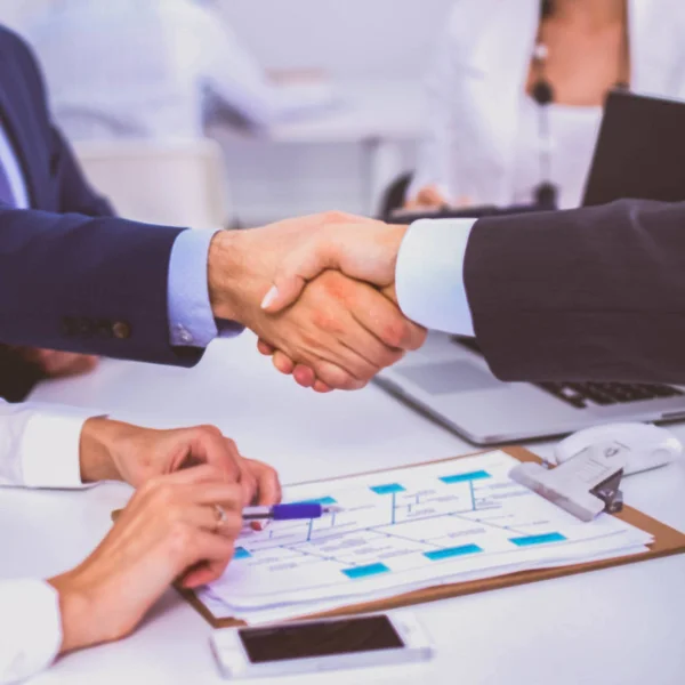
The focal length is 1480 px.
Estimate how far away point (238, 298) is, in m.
1.21
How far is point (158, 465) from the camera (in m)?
0.99
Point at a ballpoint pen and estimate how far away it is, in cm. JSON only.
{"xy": [279, 512], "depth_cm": 94.3}
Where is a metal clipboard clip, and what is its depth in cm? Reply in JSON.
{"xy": [580, 481], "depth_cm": 97.3}
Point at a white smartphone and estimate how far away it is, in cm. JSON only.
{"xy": [321, 646], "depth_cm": 80.6}
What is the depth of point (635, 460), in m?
1.02
